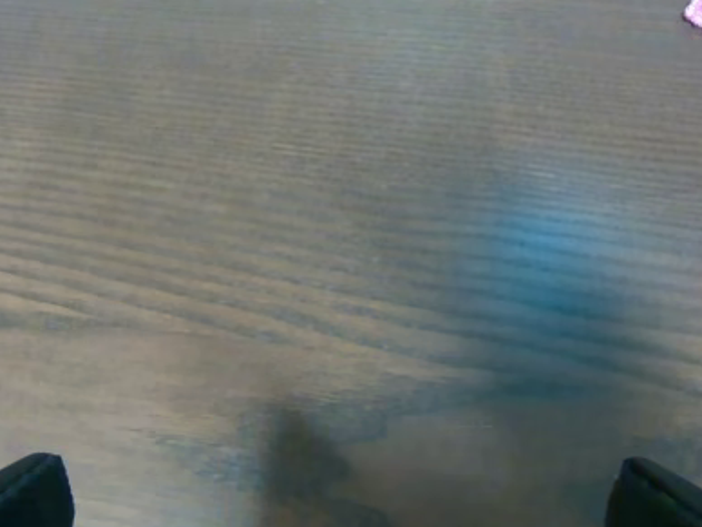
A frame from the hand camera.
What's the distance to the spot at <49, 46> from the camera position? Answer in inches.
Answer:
~10.5in
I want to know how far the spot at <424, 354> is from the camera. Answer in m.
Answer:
~0.188m
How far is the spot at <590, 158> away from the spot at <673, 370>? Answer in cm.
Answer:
~8.3cm
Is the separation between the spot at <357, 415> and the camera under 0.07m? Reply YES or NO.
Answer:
NO
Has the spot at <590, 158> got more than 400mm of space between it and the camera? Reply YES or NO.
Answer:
NO
